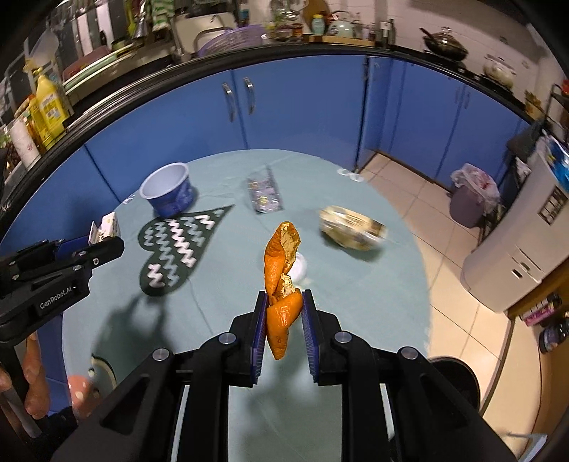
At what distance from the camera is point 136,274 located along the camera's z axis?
0.809 feet

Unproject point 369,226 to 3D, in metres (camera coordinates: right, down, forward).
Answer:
(0.097, -0.016, 0.235)

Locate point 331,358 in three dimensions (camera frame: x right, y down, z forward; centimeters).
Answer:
(1.6, 4.2, 6.8)

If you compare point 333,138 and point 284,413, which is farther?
point 333,138

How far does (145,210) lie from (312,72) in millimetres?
652

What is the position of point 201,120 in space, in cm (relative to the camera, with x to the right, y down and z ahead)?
(-19.5, -28.4, 43.2)

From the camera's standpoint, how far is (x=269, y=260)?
0.127 m

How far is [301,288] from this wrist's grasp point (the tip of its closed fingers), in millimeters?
95

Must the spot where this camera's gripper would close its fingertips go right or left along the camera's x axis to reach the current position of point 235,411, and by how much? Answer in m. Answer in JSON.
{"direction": "left", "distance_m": 0.046}

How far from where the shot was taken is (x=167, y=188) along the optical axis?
1.078ft

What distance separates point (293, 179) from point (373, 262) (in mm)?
181

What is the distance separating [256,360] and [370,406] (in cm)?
4.2

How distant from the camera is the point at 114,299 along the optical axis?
22.4 cm

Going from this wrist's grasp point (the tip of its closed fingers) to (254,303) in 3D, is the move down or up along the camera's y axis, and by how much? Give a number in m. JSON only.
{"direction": "down", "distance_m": 0.028}

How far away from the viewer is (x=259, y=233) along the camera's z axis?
10.67 inches

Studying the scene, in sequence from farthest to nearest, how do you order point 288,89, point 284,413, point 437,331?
point 437,331 > point 288,89 > point 284,413

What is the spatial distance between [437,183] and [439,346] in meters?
1.058

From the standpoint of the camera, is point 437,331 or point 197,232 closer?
point 197,232

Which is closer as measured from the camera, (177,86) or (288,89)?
(177,86)

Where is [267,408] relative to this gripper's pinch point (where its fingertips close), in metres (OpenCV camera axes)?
(-0.016, 0.111, 0.022)

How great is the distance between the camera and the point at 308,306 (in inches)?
3.99

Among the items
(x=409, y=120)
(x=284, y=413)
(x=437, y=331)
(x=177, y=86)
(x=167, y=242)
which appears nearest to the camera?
(x=284, y=413)

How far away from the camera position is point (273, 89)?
0.516 meters

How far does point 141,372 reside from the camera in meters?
0.051

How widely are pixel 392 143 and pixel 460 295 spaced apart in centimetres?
105.1

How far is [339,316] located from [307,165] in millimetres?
258

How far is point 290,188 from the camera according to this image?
1.051 feet
